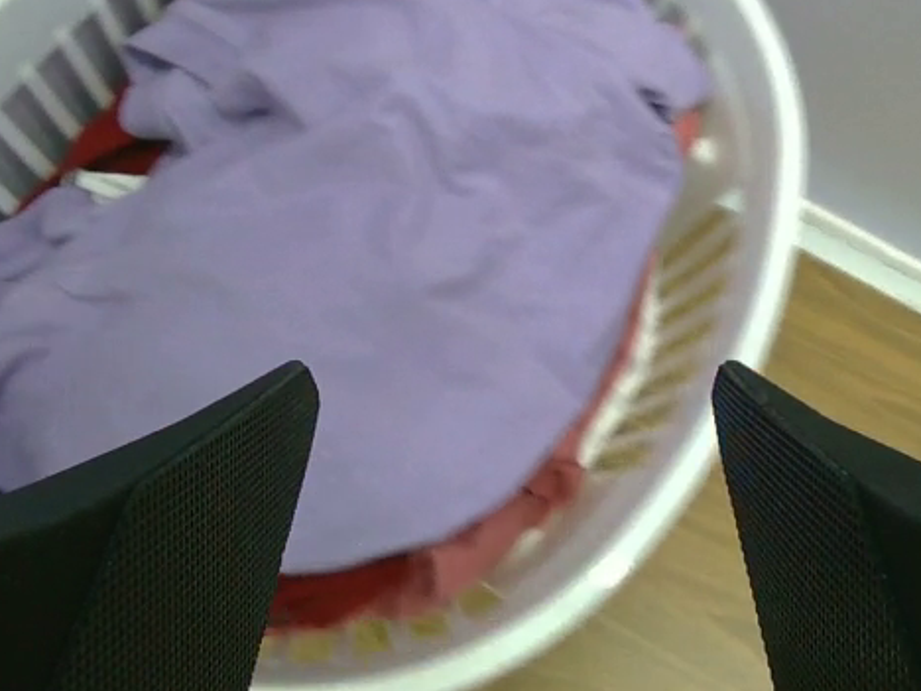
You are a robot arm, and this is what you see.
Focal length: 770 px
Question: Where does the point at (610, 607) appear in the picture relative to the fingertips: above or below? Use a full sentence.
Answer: In the picture, the point at (610, 607) is below the fingertips.

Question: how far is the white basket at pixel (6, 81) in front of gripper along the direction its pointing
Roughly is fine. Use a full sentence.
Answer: In the pointing direction, the distance still to close between the jaws and the white basket at pixel (6, 81) is 18 cm.

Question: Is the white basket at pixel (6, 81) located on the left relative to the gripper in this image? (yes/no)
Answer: yes

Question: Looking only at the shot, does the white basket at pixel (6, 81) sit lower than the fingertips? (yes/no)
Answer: No.

